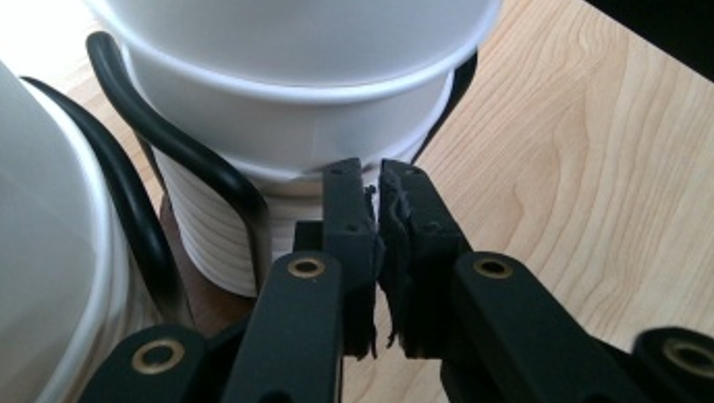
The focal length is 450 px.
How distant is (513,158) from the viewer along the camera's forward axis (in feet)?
0.921

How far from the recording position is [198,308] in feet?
0.627

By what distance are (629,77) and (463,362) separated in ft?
1.107

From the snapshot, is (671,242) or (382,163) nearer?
(382,163)

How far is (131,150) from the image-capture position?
0.755 ft

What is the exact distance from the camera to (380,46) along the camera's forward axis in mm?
80

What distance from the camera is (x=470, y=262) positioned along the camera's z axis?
75 mm

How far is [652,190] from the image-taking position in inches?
11.50

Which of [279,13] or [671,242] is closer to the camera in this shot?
[279,13]

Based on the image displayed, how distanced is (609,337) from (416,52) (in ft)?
0.711

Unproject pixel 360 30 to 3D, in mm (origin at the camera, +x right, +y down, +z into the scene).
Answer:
(0, -30, 78)

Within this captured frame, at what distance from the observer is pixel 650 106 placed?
1.073 feet

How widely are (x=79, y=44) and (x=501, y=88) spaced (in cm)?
26.6

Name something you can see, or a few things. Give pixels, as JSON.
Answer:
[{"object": "black wire holder", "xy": [181, 156]}]

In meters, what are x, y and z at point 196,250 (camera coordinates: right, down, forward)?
(-0.065, 0.020, 0.178)

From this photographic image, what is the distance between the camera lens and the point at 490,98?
30.0cm

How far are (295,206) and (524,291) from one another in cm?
5.2

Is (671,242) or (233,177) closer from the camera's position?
(233,177)
